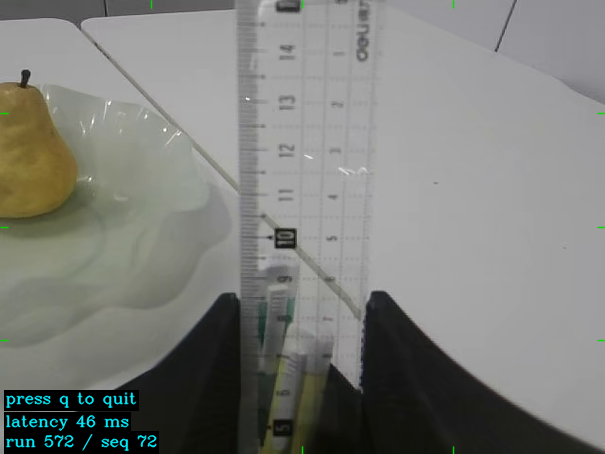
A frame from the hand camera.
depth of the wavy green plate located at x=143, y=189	34.0 cm
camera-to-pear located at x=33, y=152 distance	29.0 cm
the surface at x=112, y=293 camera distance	27.9 cm
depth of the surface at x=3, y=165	28.1 cm
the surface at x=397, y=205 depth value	40.1 cm
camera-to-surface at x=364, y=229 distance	10.2 cm
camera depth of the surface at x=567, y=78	73.6 cm
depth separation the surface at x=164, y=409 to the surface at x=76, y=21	105.9 cm
